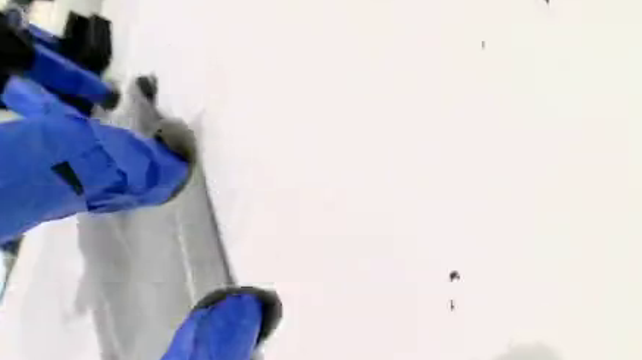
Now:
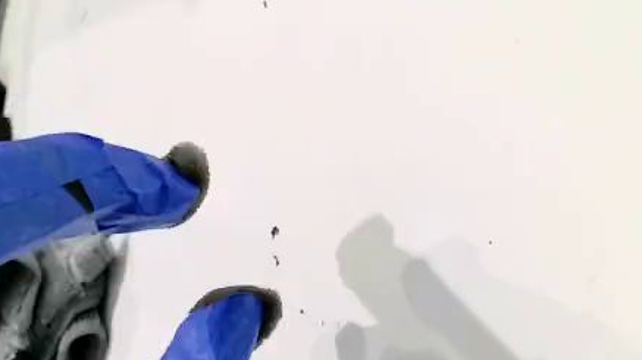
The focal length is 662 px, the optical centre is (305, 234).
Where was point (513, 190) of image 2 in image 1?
out of view
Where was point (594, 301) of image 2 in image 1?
out of view
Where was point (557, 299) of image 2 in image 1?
out of view
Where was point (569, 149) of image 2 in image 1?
out of view
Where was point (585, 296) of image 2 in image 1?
out of view
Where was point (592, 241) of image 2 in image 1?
out of view
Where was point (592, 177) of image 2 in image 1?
out of view
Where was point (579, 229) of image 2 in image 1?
out of view
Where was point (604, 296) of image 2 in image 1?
out of view
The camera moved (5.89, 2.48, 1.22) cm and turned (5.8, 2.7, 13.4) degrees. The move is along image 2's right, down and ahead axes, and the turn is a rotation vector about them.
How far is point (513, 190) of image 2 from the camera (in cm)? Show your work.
In image 1: out of view, so can't triangulate
Depth: about 13.3 cm
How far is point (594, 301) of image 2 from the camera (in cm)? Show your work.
In image 1: out of view, so can't triangulate
Depth: about 11.5 cm
